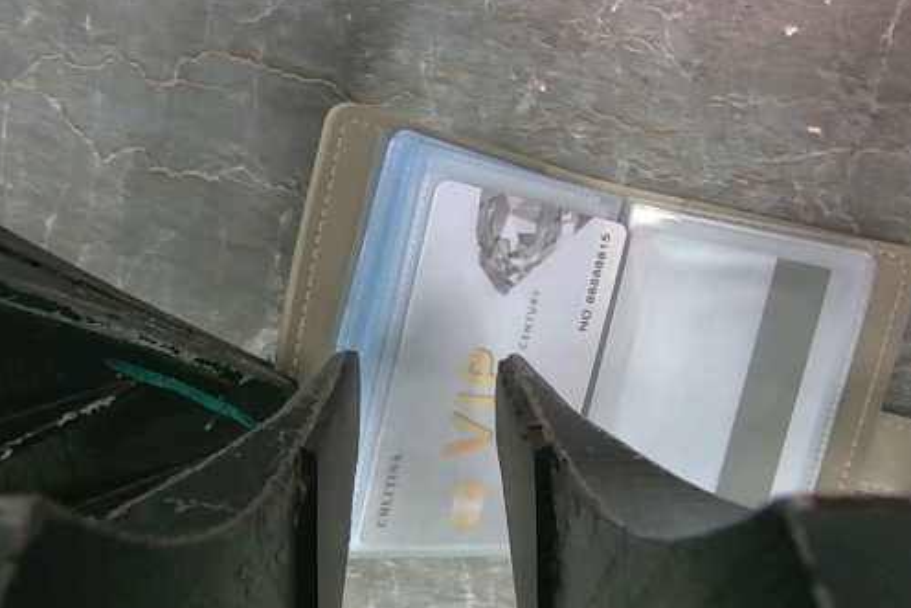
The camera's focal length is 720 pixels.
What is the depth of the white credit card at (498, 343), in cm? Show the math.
Physical span: about 8.9 cm
Endpoints: (450, 551), (533, 200)
Span in the image = sqrt((533 - 450)^2 + (551 - 200)^2) = 361 px
Distance = focal length * physical span / span in the image = 720 * 8.9 / 361 = 17.8 cm
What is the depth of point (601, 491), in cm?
8.1
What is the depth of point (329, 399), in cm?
11.7
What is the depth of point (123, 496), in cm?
13.2
